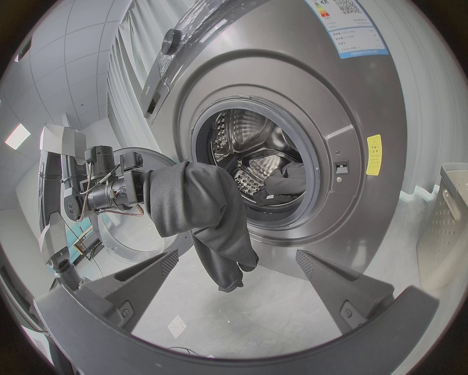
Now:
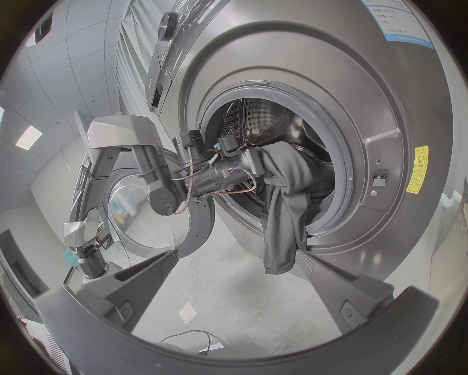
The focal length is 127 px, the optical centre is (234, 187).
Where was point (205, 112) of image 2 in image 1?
[198, 120]
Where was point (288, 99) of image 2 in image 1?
[265, 109]
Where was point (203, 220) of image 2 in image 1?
hidden
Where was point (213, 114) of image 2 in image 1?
[204, 122]
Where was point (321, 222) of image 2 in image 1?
[298, 213]
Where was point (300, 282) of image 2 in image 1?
[288, 280]
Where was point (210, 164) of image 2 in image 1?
moved
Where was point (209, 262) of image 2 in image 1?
[197, 267]
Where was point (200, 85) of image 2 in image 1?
[195, 97]
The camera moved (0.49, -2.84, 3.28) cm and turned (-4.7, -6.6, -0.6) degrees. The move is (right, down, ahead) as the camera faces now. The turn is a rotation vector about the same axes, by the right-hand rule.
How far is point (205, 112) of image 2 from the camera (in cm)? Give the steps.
In image 1: (198, 120)
Lens distortion: too large to triangulate
Depth by eye ≈ 21.1 cm
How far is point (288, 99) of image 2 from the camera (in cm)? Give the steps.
In image 1: (265, 109)
Lens distortion: too large to triangulate
Depth by eye ≈ 11.7 cm
